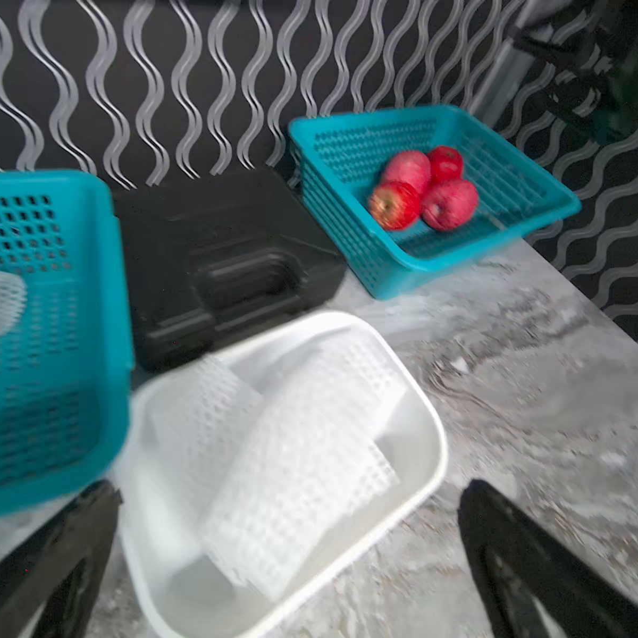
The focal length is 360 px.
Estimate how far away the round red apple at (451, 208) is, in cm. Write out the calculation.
True size ≈ 6.5 cm
Opposite edges: (439, 184), (460, 225)
Size in pixels = sqrt((460 - 439)^2 + (225 - 184)^2) = 46 px
Distance from the camera = focal length * true size / size in pixels = 360 * 6.5 / 46 = 50.9 cm
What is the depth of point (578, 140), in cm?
55.2
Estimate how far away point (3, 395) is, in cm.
30.0
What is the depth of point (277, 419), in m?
0.25
